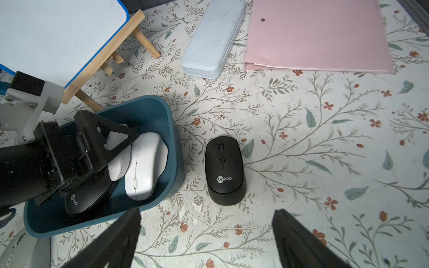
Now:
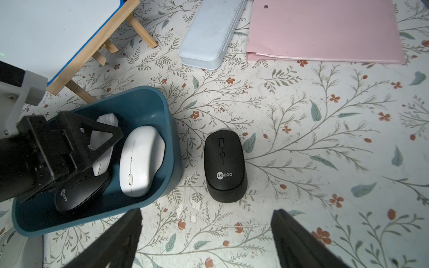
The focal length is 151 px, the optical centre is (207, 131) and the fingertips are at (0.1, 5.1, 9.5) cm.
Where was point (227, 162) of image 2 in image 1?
[226, 166]
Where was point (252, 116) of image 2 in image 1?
[251, 123]
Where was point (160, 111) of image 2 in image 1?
[163, 118]
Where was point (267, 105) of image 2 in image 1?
[264, 112]
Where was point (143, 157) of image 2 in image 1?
[147, 162]
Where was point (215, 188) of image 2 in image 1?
[216, 192]
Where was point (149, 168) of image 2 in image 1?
[153, 173]
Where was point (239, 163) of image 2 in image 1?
[238, 168]
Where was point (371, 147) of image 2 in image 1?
[363, 152]
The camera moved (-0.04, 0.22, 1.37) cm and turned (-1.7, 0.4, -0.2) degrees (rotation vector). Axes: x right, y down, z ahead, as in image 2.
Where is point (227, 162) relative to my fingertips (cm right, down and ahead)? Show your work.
In image 1: (226, 166)
Lens distortion: small
Without the rotation = (226, 166) rotated by (1.7, -0.4, 0.2) degrees = (225, 161)
Disparity in x = 225 - 227 = -2 px, too small to triangulate
Depth: about 20.7 cm
Right of the camera: about 2.6 cm
Down from the camera: about 4.0 cm
Offset = (right, down, depth) - fingertips = (2.6, 4.0, 20.7) - (0.1, 5.1, 9.5) = (2.5, -1.1, 11.2) cm
Would closing now pinch that exact spot? no
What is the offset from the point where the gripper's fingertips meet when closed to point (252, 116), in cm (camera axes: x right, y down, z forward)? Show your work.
In image 1: (251, 123)
Lens distortion: small
Without the rotation = (251, 123) rotated by (1.7, -0.4, 0.2) degrees = (250, 119)
Disparity in y = 119 - 116 = 3 px, too small to triangulate
Depth: about 25.4 cm
Right of the camera: about 7.6 cm
Down from the camera: about -2.3 cm
Offset = (right, down, depth) - fingertips = (7.6, -2.3, 25.4) - (0.1, 5.1, 9.5) = (7.5, -7.4, 15.9) cm
Would closing now pinch that exact spot? no
